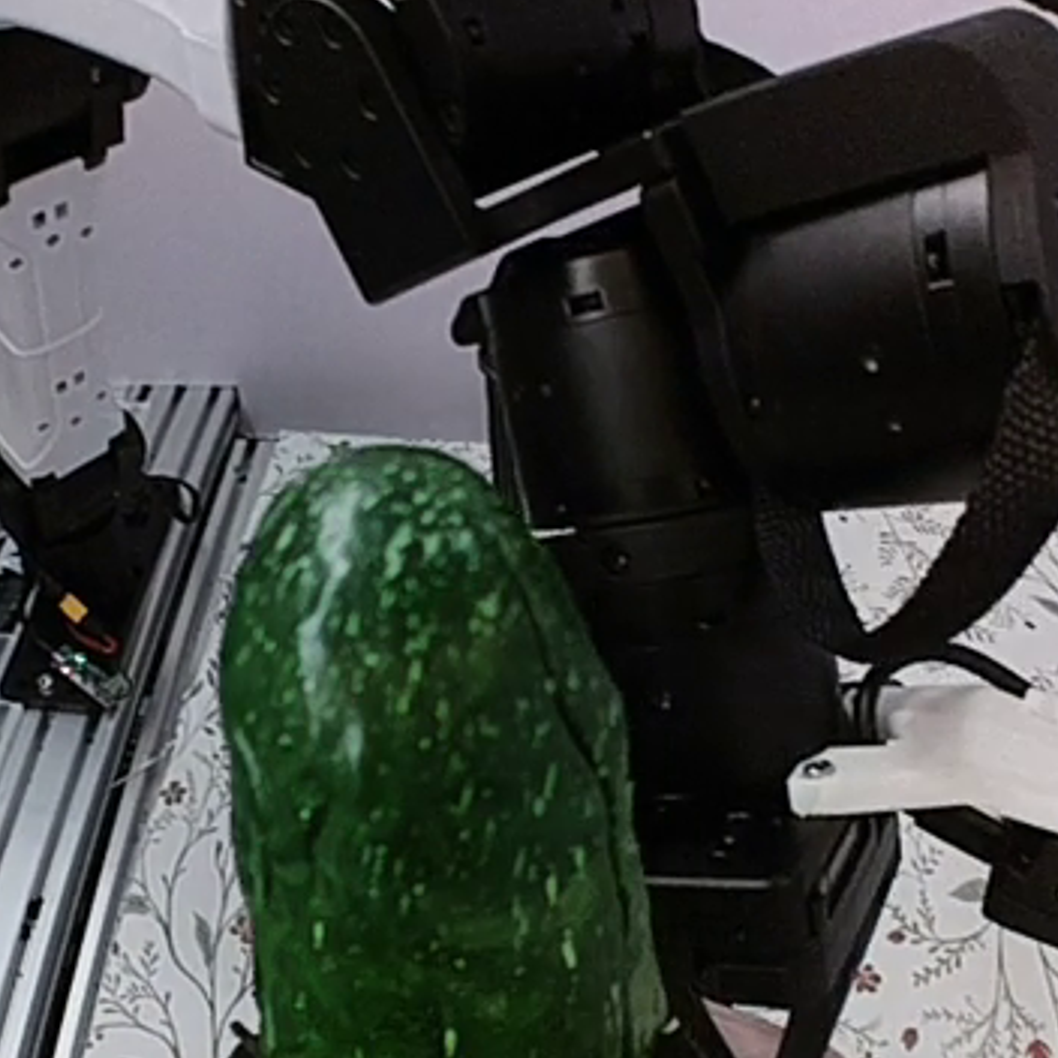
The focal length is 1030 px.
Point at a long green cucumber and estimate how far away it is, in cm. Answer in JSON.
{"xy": [458, 978], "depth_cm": 7.0}
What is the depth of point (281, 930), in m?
0.07
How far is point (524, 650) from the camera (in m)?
0.07
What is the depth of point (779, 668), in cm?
17.9
